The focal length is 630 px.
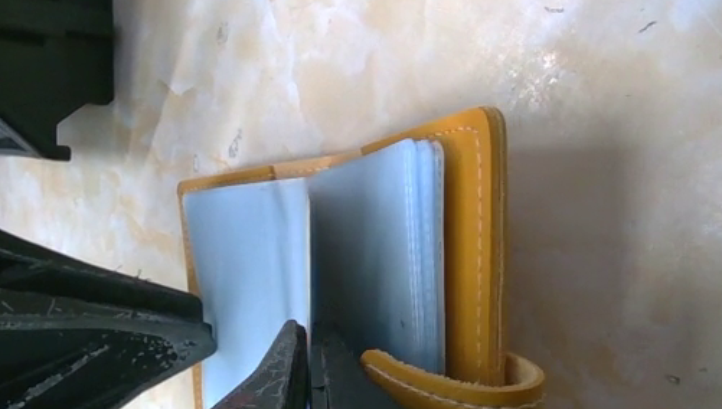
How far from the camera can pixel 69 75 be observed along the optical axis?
253 millimetres

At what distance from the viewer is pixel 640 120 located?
0.397 feet

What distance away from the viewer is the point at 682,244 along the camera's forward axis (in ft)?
0.381

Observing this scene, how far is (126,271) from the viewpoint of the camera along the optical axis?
0.270 meters

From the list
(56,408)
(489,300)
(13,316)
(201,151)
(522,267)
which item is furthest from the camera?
(201,151)

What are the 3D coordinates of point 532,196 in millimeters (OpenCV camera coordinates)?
(37, -1, 137)

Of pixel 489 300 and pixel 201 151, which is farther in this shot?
pixel 201 151

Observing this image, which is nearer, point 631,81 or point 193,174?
point 631,81

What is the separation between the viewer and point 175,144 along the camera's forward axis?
0.781 ft

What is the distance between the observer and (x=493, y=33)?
14.2 cm

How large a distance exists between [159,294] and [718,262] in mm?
163

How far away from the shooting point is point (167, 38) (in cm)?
23.8

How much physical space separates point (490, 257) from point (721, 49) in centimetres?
5.3

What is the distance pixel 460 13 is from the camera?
0.486 ft

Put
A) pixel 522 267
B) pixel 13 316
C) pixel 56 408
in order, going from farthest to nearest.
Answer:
1. pixel 56 408
2. pixel 13 316
3. pixel 522 267

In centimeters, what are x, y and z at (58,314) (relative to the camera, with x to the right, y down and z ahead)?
(-8.7, 3.1, 17.2)

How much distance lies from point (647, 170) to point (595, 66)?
0.023 m

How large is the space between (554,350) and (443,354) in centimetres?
3.1

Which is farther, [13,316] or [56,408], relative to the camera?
[56,408]

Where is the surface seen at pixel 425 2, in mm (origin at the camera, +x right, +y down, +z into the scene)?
(15, -49, 155)

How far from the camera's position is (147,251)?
0.256m

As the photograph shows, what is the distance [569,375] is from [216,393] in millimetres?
126

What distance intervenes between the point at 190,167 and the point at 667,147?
16.4 cm
